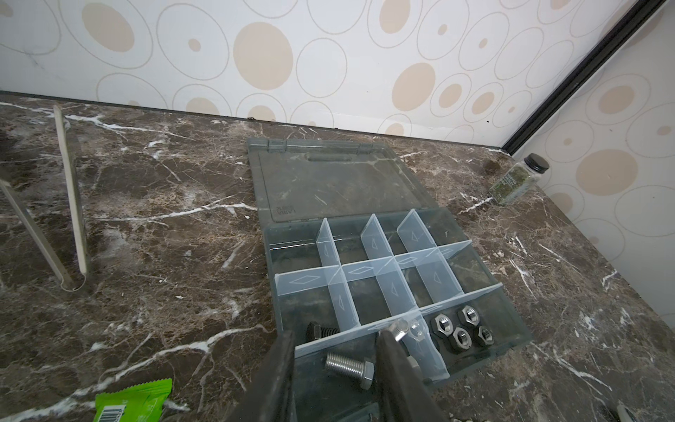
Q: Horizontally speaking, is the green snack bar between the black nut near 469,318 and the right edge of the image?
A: No
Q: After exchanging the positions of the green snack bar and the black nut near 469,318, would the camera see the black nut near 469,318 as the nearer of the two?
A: Yes
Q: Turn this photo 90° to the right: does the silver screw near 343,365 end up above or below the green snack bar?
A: Below
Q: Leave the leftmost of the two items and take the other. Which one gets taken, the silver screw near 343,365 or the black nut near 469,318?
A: The black nut
